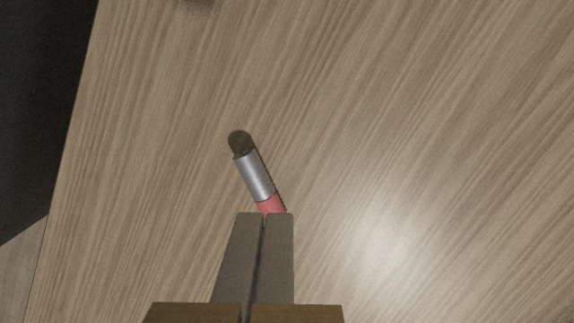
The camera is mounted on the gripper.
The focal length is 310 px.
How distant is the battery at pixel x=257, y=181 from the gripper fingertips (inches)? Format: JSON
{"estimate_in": 3.9}
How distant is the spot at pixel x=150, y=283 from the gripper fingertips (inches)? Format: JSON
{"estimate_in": 8.3}
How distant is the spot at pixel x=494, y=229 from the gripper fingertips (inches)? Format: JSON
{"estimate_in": 8.7}
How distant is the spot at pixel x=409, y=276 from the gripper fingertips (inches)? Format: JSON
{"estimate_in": 7.9}
